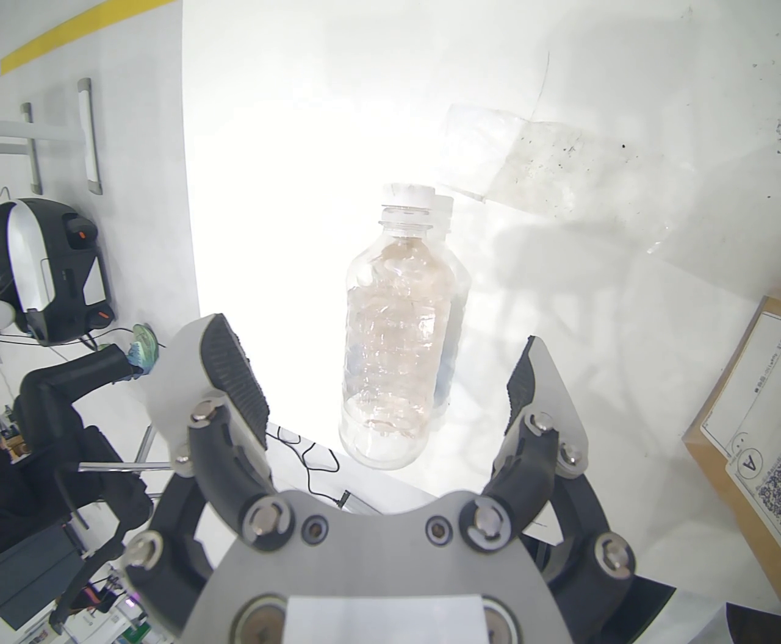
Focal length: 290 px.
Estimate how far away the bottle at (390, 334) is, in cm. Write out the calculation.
True size ≈ 17.2 cm
Edges: (369, 466), (416, 185)
Size in the image = √((416 − 369)² + (466 − 185)²) = 285 px
Distance from the camera = focal length × true size ÷ size in the image = 290 × 17.2 ÷ 285 = 17.5 cm
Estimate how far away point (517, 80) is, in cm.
15.1
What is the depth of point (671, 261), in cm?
14.8
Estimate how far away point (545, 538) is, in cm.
23.3
